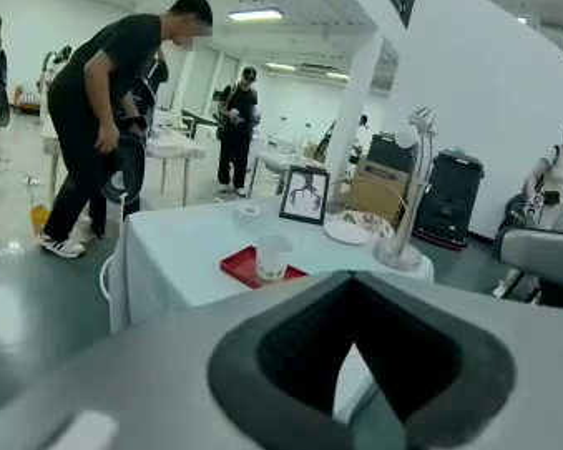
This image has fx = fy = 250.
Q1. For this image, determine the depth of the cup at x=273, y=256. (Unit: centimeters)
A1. 47.4 centimeters.

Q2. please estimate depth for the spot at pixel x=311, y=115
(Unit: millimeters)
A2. 4894 millimeters.

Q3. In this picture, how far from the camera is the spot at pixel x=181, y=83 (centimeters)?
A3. 477.6 centimeters.

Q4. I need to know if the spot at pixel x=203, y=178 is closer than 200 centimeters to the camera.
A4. No.

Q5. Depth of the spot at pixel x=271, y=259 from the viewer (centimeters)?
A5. 47.7 centimeters.

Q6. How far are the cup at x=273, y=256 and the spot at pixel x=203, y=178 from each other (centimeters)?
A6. 318.7 centimeters.

